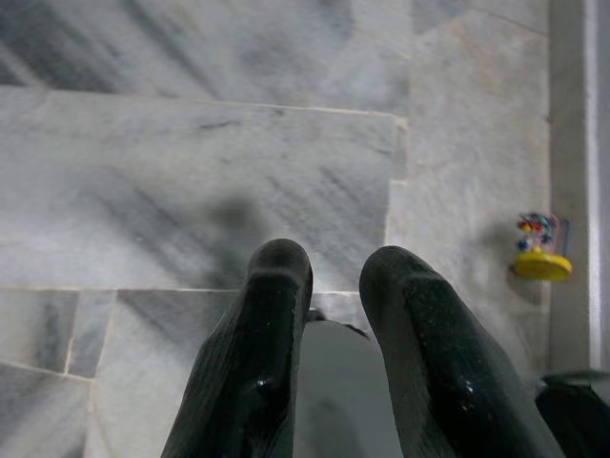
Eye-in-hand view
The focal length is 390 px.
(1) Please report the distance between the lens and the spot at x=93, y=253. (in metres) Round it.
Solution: Roughly 0.61 metres from the viewpoint.
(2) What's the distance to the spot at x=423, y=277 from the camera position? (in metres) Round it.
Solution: The camera is 0.07 metres from the spot at x=423, y=277.
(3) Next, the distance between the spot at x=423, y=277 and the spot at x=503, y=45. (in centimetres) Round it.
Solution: Roughly 87 centimetres in a straight line.
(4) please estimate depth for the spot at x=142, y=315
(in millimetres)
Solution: Around 601 millimetres.
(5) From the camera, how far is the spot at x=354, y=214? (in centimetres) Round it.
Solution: It's roughly 67 centimetres from the lens.
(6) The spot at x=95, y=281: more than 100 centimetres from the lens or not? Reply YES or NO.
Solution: NO.
